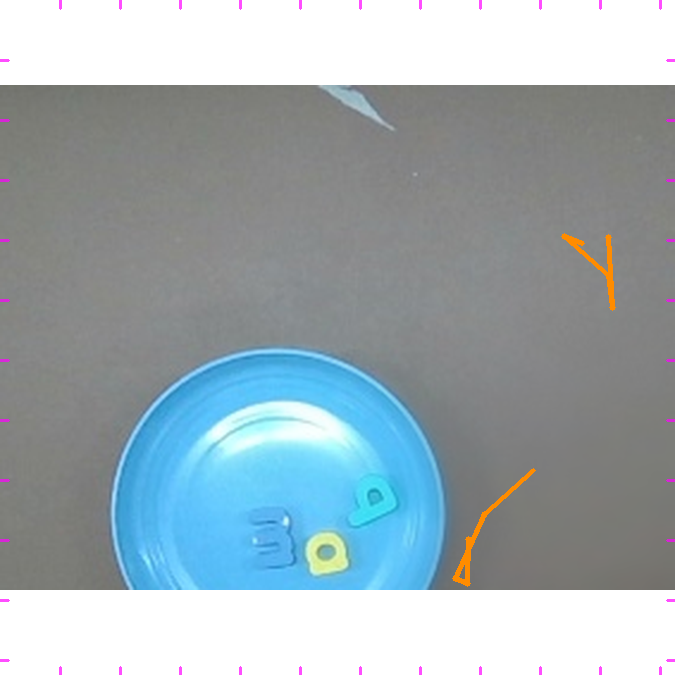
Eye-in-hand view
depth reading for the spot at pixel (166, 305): 57.7 centimetres
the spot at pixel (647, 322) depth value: 56.9 centimetres
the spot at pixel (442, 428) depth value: 56.5 centimetres
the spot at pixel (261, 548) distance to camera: 54.9 centimetres
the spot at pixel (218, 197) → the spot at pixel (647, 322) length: 27.3 centimetres
